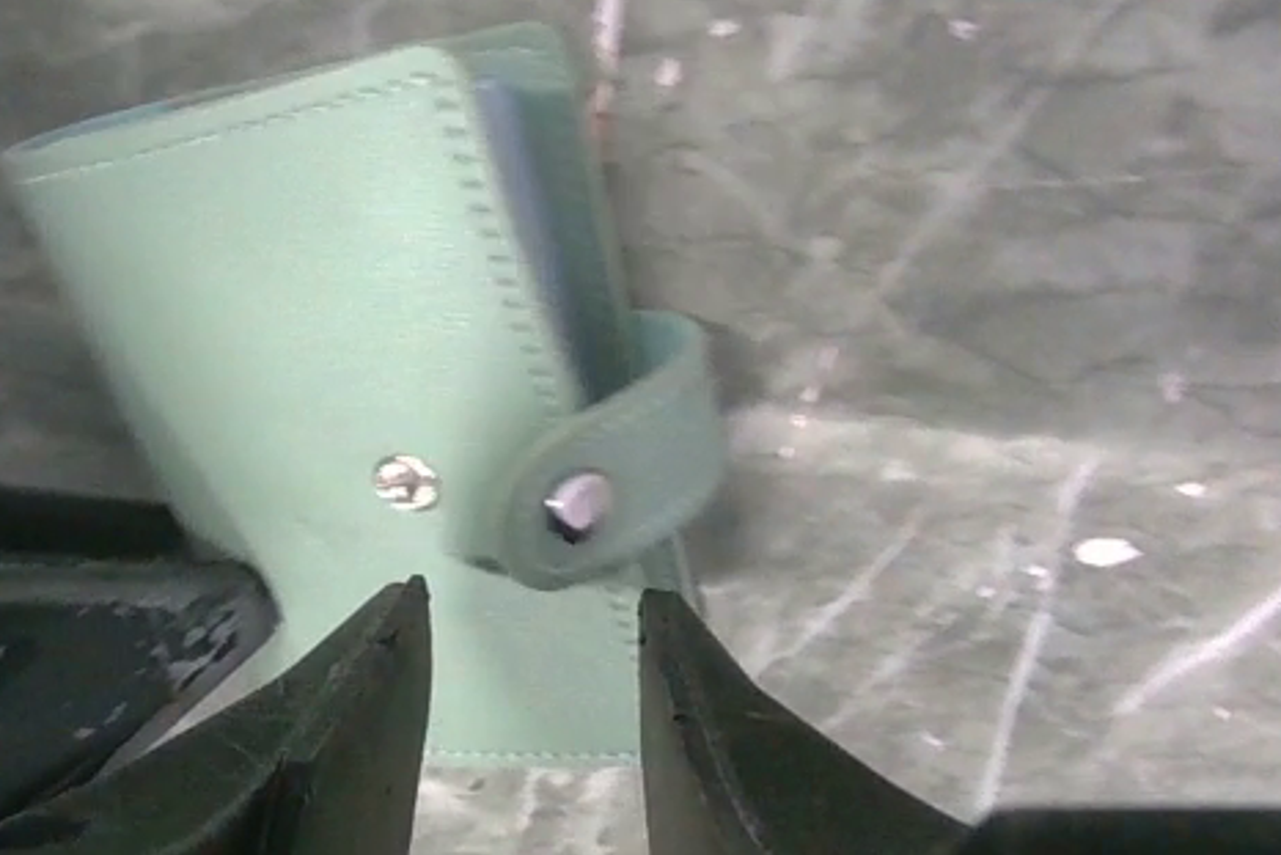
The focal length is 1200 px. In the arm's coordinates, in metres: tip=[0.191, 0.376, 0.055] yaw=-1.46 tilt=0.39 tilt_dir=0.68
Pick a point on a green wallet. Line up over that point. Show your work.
Green wallet: pixel (410, 397)
Spot straight below the gripper: (530, 604)
Offset right in the picture ~ -0.017 m
Offset up in the picture ~ 0.022 m
Picture right, in the arm's axes = (cos(yaw), sin(yaw)) = (cos(-1.46), sin(-1.46)) = (0.111, -0.994)
Picture up, in the arm's axes = (-sin(yaw), cos(yaw)) = (0.994, 0.111)
Move = offset right * picture right + offset up * picture up = -0.017 * (0.111, -0.994) + 0.022 * (0.994, 0.111) = (0.020, 0.019) m
New position = tip + move = (0.191, 0.376) + (0.020, 0.019) = (0.211, 0.395) m
Distance to move = sqrt(0.020**2 + 0.019**2) = 0.028 m
Lined up before moving (within 0.02 m)? 0.028 >= 0.02, so no
